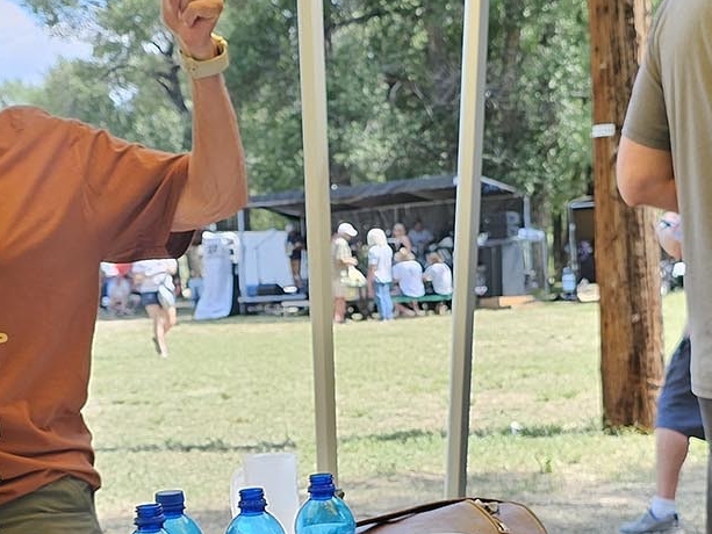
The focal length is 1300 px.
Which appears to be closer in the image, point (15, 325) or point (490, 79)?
point (15, 325)

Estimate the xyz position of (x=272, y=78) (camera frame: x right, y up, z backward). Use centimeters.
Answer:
(-72, 166, -1155)

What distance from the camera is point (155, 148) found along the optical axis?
8.11 feet

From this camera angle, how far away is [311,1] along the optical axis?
2855mm

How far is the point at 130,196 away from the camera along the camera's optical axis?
240cm

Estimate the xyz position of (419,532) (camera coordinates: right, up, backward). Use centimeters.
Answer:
(9, -36, -176)

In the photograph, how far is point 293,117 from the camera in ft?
36.0

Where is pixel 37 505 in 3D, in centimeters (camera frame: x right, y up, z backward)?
(-53, -40, -223)

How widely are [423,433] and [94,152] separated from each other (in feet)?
21.7

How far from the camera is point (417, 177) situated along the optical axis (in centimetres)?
1236

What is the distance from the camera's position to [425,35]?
13.5 meters

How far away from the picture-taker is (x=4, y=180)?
7.70 ft

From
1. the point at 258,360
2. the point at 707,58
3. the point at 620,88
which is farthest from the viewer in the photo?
the point at 258,360

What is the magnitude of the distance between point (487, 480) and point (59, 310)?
5455 millimetres

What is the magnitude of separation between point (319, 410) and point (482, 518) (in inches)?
45.3

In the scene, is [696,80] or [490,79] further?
[490,79]

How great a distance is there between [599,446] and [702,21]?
5.63m

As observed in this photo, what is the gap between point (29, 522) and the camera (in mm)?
2219

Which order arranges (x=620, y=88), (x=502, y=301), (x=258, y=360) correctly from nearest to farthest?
(x=620, y=88), (x=258, y=360), (x=502, y=301)

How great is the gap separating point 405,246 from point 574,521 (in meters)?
5.44

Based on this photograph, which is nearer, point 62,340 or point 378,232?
point 62,340

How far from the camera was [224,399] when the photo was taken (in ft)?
32.8

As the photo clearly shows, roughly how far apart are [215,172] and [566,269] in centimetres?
1171
